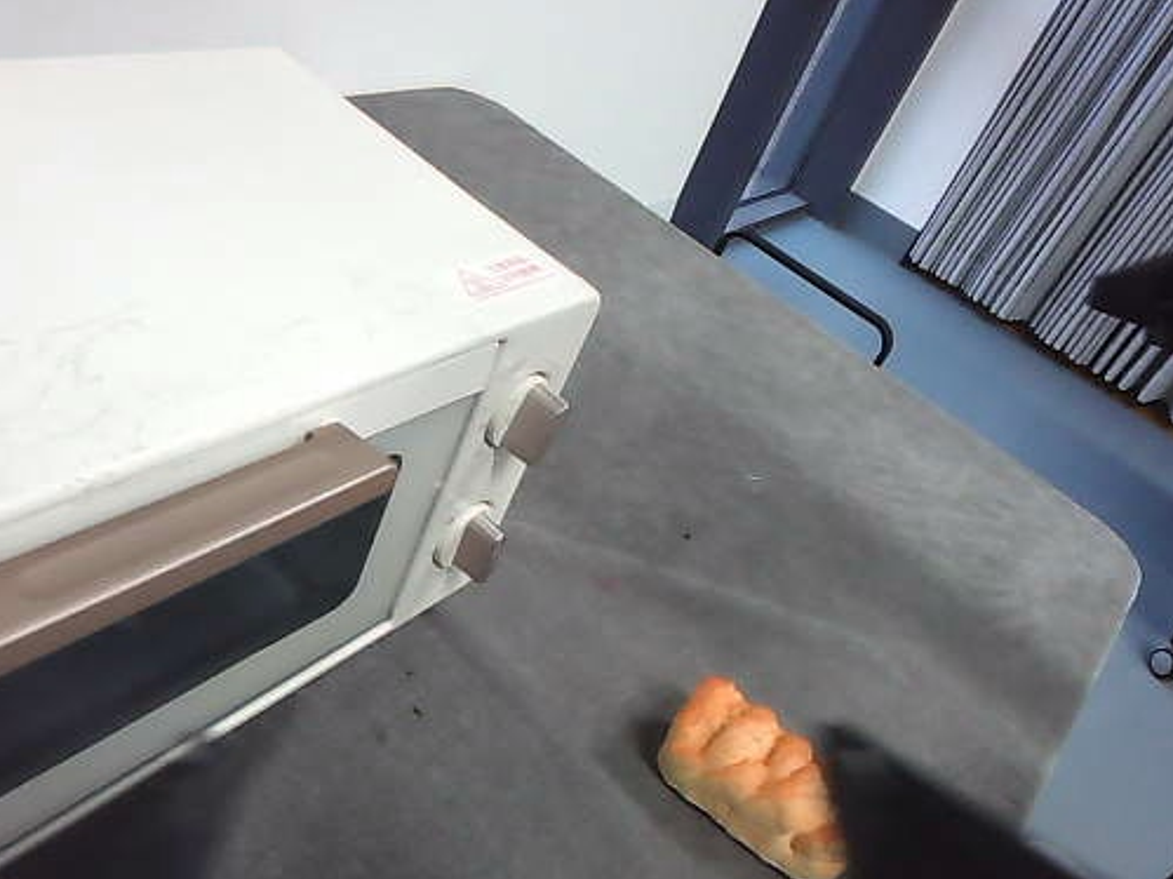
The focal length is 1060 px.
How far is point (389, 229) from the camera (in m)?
0.407
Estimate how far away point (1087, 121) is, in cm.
281.8
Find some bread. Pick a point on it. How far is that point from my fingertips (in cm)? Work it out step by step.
Where the fingertips would meet: pixel (534, 760), depth ≈ 12.3 cm
Bread: pixel (758, 776), depth ≈ 50.0 cm
Ahead = object depth - fingertip depth = 50.0 - 12.3 = 37.7 cm
Right of the fingertips ≈ 10.8 cm
Down from the fingertips ≈ 9.8 cm
Straight-line distance = sqrt(ahead^2 + right^2 + down^2) = sqrt(37.7^2 + 10.8^2 + 9.8^2) = 40.4 cm
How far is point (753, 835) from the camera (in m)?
0.502
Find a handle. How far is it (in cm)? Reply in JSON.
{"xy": [144, 555], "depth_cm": 26.8}
